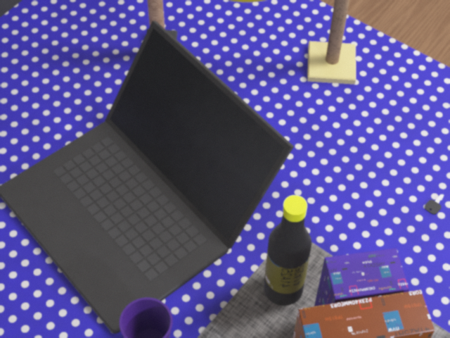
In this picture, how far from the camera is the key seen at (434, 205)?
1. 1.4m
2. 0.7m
1. 1.4m
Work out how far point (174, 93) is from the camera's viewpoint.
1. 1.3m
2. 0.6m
1. 1.3m
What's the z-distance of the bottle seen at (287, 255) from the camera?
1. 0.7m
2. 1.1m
2. 1.1m
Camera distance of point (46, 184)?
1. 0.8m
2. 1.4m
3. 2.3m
2. 1.4m
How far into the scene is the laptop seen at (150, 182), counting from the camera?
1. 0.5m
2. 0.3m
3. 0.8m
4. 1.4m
4. 1.4m
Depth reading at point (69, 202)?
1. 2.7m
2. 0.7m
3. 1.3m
3. 1.3m
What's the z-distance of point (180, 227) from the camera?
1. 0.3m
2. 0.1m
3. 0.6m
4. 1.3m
4. 1.3m
